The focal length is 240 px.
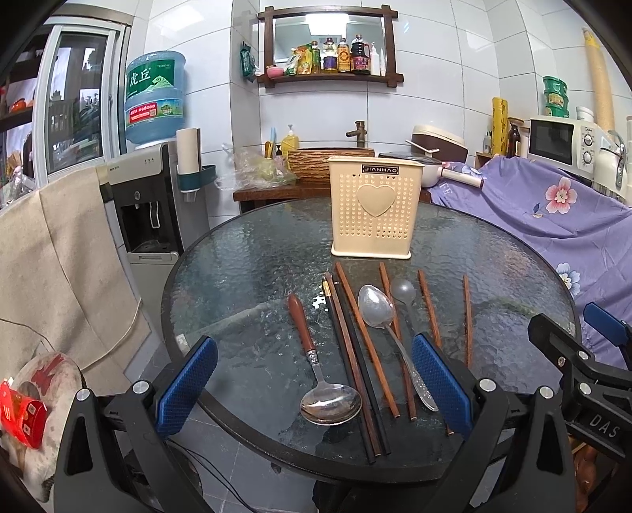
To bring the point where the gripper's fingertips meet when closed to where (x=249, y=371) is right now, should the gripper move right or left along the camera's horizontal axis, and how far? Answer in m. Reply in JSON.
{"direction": "left", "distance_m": 0.062}

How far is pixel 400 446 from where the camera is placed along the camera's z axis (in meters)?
0.135

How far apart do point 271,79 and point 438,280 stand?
49.40 inches

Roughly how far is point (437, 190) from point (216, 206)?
3.152 feet

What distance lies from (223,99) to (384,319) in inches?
39.92

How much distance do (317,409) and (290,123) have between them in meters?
1.354

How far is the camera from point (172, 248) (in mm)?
821

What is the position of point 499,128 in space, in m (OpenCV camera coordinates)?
(1.008, -0.757, 0.875)

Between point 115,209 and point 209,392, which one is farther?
point 115,209

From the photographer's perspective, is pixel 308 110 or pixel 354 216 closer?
pixel 354 216

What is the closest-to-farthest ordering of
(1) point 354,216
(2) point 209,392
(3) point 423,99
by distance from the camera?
(2) point 209,392 → (1) point 354,216 → (3) point 423,99

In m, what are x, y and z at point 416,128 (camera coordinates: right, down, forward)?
(0.510, -0.696, 1.008)

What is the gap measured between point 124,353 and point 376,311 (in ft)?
3.685

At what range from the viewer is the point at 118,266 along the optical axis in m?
0.792

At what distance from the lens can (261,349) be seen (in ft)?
0.758

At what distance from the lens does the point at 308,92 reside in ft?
3.516

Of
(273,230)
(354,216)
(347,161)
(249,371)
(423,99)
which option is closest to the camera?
(249,371)

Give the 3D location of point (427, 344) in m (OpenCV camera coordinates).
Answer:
(0.050, 0.035, 0.097)

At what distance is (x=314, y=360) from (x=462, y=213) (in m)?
0.662

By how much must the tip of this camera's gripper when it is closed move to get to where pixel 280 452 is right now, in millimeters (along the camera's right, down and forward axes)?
(-25, 98, 2)

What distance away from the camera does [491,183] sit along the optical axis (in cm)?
76.5

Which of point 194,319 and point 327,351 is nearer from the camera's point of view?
point 327,351

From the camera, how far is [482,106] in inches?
37.99

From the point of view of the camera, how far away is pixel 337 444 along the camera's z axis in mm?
142

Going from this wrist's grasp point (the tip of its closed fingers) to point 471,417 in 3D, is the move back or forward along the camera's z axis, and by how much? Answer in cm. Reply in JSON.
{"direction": "back", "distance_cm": 7.7}

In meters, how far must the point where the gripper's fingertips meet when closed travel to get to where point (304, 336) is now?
0.109

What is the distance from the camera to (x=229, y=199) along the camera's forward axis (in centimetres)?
99.2
